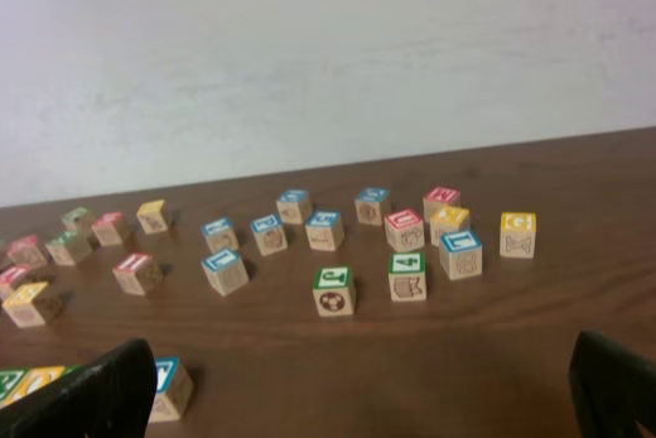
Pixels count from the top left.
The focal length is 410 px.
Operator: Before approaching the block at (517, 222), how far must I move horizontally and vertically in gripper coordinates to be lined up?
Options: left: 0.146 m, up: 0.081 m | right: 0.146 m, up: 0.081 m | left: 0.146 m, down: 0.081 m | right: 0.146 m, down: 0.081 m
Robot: right: 0.146 m, down: 0.081 m
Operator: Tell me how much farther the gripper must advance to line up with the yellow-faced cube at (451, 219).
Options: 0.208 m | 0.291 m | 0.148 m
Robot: 0.291 m
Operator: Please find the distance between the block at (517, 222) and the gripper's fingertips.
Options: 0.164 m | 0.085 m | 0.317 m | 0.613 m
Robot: 0.317 m
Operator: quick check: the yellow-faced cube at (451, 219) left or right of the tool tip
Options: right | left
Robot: right
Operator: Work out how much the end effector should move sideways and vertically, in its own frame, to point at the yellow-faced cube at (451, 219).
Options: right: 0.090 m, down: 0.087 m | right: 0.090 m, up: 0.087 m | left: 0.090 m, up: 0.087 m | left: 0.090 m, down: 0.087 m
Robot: right: 0.090 m, down: 0.087 m
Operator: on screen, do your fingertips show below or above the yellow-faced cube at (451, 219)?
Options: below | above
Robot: below
